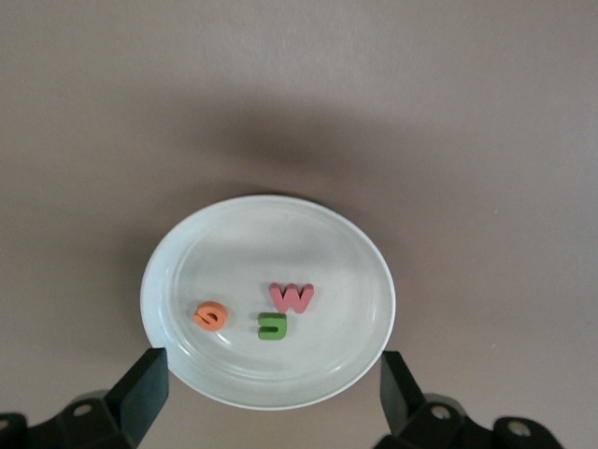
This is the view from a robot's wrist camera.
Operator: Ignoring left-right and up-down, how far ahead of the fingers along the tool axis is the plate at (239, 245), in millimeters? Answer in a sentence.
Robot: The along-axis distance from the fingertips to the plate at (239, 245) works out to 124 millimetres.
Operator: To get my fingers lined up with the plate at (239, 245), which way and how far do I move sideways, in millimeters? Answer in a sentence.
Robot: The horizontal offset in the image from the tool tip to the plate at (239, 245) is 36 millimetres left.
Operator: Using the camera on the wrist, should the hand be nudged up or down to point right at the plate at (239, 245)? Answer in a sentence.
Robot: In the camera picture, the vertical way to aim at the plate at (239, 245) is up.
